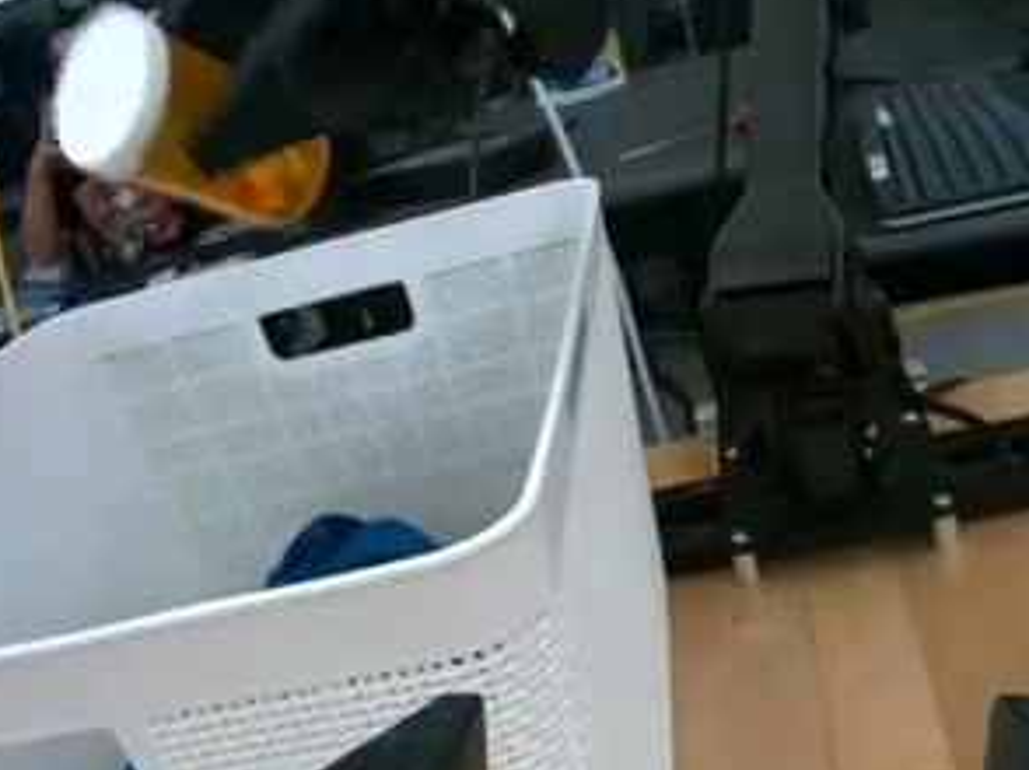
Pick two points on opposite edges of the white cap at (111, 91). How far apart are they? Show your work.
Real size ~ 4.7 cm
Opposite edges: (85, 170), (138, 11)
Apparent size = sqrt((138 - 85)**2 + (170 - 11)**2) = 168 px
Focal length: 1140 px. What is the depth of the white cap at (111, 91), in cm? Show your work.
Distance from the camera = focal length * real size / apparent size = 1140 * 4.7 / 168 = 31.9 cm
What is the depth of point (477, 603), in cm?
23.8
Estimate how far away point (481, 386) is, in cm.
58.1
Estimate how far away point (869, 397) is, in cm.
61.1
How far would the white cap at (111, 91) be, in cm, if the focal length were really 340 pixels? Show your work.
Distance from the camera = focal length * real size / apparent size = 340 * 4.7 / 168 = 9.5 cm
